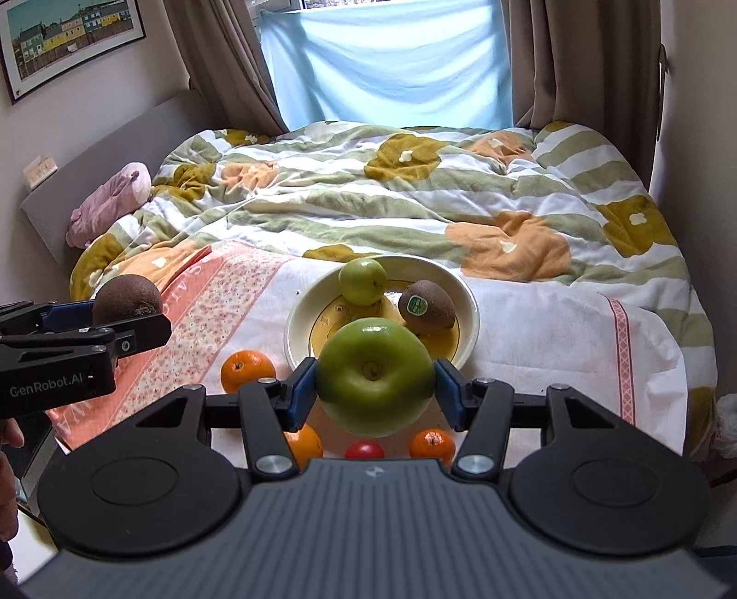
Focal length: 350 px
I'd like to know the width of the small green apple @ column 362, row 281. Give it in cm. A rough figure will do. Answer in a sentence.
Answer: It's about 5 cm across.
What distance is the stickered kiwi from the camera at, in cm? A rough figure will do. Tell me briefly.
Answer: Approximately 33 cm.
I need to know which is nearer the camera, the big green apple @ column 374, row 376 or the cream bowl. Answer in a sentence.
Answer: The big green apple is closer to the camera.
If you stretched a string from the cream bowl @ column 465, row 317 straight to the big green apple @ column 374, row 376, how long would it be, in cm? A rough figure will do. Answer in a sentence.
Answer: My estimate is 24 cm.
